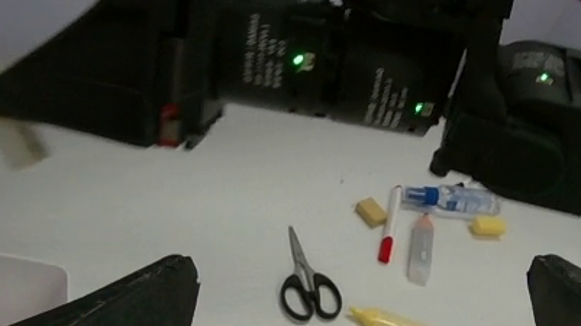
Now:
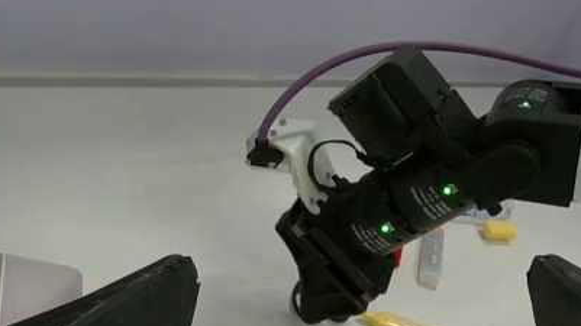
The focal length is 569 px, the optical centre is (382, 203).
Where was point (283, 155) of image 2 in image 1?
moved
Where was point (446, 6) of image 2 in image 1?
hidden
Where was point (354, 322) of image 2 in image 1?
[343, 318]
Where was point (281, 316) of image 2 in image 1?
[270, 313]
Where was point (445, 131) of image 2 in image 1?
moved
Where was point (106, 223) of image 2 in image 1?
[92, 222]
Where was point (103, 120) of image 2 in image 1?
hidden
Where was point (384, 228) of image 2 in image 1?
moved
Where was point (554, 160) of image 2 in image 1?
moved
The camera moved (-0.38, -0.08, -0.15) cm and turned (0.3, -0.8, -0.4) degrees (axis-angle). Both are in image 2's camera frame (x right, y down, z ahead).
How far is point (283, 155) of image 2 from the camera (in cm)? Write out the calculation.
Same point in image 1: it moved, so can't triangulate
Depth by eye ≈ 41.6 cm
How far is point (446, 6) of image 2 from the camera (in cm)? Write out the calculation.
Same point in image 1: hidden, so can't triangulate
Depth by eye ≈ 84.8 cm
